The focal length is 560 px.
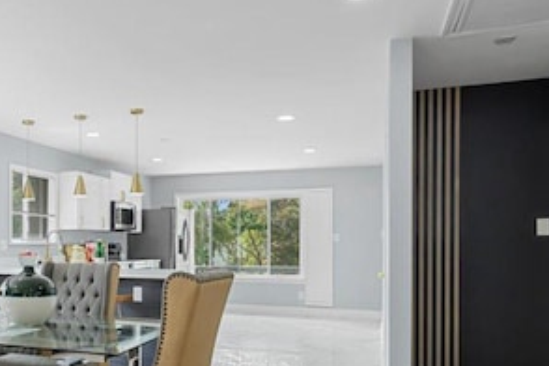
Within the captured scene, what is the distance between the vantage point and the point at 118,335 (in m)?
2.66

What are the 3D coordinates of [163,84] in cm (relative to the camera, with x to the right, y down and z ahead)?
(-86, -74, 425)

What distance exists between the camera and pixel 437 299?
15.4 ft

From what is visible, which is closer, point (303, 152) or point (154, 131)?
point (154, 131)

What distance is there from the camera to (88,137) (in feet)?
20.1

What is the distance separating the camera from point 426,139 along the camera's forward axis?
191 inches

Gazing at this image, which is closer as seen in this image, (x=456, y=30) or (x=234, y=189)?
(x=456, y=30)

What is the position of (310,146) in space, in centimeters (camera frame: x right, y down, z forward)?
(38, -43, 728)

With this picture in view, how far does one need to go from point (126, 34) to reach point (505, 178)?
305 centimetres

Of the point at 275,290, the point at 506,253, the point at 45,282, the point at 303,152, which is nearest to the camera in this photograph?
the point at 45,282

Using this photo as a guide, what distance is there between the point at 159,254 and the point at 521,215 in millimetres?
5455

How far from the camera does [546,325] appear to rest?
4.56m

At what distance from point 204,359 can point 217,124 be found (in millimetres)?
3413

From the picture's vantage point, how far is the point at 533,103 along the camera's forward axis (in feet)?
15.6

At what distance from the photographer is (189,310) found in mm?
2331

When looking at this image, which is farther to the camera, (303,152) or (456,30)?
(303,152)

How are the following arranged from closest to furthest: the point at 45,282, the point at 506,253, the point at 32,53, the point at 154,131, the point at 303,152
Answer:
the point at 45,282 < the point at 32,53 < the point at 506,253 < the point at 154,131 < the point at 303,152

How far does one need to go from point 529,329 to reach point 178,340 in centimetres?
318

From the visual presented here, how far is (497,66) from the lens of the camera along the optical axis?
171 inches

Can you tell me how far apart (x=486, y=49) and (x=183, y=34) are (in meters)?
1.92

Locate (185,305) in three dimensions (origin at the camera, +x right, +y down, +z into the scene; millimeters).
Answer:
(-380, 522, 2322)

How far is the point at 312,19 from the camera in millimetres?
3208

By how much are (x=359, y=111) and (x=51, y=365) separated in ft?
11.9
